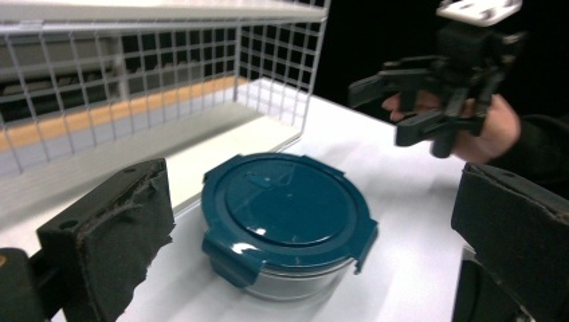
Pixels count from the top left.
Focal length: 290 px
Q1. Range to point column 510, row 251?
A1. 7.0 centimeters.

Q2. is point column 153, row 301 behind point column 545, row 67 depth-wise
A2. No.

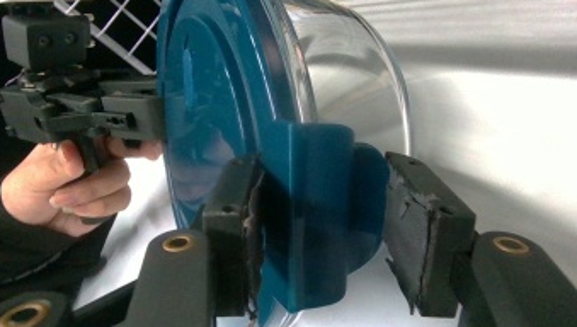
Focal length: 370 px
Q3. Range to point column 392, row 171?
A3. 9.6 centimeters.

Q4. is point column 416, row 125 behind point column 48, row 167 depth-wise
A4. No.

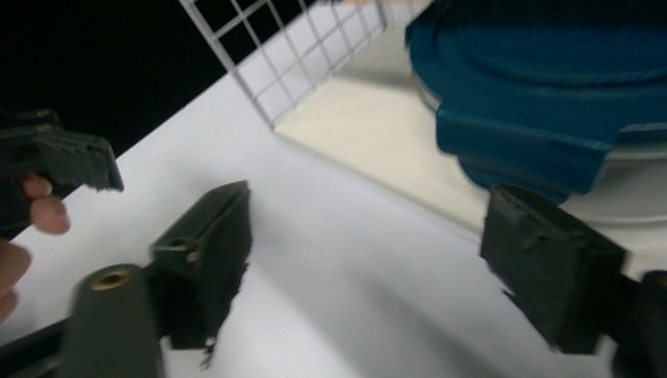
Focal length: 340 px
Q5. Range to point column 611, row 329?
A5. 6.5 centimeters.

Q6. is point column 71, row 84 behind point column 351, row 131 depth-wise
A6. Yes.

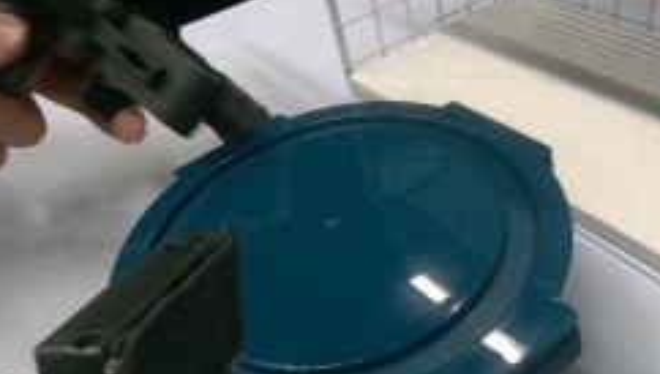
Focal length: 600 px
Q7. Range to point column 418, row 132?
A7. 21.9 centimeters.

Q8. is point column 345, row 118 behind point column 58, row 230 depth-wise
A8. No.

